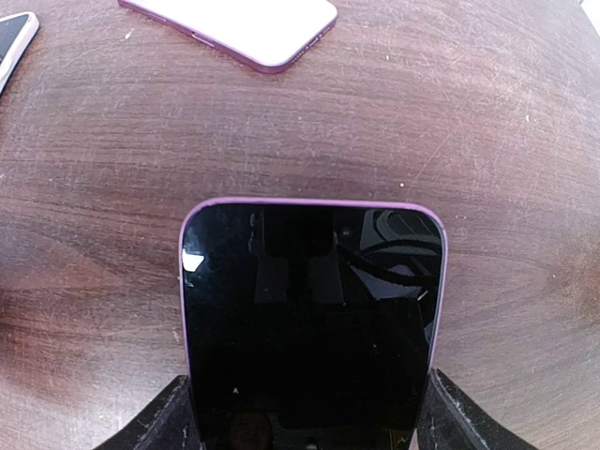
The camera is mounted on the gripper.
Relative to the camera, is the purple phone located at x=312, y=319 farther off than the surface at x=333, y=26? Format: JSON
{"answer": false}

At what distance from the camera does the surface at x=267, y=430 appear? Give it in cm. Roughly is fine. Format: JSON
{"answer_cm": 8}

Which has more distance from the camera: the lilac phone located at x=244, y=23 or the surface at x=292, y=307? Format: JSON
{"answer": "lilac phone located at x=244, y=23"}

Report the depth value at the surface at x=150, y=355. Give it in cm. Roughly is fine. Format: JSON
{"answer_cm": 12}

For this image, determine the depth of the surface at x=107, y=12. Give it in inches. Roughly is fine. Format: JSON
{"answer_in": 6}

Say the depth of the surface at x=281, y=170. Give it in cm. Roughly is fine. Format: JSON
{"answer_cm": 14}

